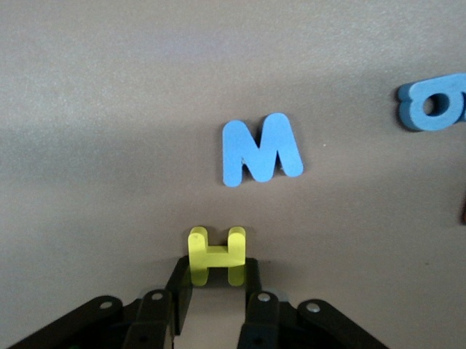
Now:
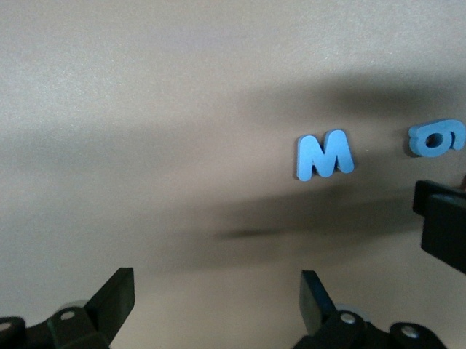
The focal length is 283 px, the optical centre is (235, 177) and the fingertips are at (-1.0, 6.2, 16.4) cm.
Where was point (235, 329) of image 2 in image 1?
out of view
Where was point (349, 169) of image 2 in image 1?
[296, 171]
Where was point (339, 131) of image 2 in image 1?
[279, 115]
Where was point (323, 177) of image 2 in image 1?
[260, 182]
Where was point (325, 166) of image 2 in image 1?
[260, 165]
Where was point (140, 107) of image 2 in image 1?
out of view
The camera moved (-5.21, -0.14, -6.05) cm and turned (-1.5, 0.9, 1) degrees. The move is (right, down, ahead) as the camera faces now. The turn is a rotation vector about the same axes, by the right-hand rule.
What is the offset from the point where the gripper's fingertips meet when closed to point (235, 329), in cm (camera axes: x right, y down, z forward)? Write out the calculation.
Match in image 1: out of view, so can't triangulate
Depth by eye: about 24.1 cm
Right of the camera = (x - centre x) * depth / focal length = (235 - 235) * 24.1 / 283 = 0.0 cm
Down from the camera = (y - centre y) * depth / focal length = (329 - 177) * 24.1 / 283 = 12.9 cm
From the fingertips = (right, down, depth) - fingertips = (0.0, 12.9, 24.1) - (-1.0, 6.2, 16.4) = (1.0, 6.7, 7.7) cm
Would closing now pinch that exact spot? no
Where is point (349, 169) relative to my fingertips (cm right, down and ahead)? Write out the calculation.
Match in image 1: (296, 171)
Lens distortion: small
Without the rotation = (296, 171) rotated by (1.5, -0.9, -1) degrees = (291, 163)
Shift in x = 291 - 349 = -58 px
Pixels from centre = 291 - 235 = 56 px
Depth = (focal length * move right - pixels from centre * move ahead) / shift = (283 * (-5.21) - 56 * (-6.05)) / (-58) = (-1474.43 - (-338.8)) / (-58) = -1135.63 / (-58) = 19.6 cm
Right of the camera = (x - centre x) * depth / focal length = (349 - 235) * 19.6 / 283 = 7.9 cm
Down from the camera = (y - centre y) * depth / focal length = (169 - 177) * 19.6 / 283 = -0.6 cm
From the fingertips = (right, down, depth) - fingertips = (7.9, -0.6, 19.6) - (-1.0, 6.2, 16.4) = (8.9, -6.8, 3.2) cm
Would closing now pinch that exact spot? no
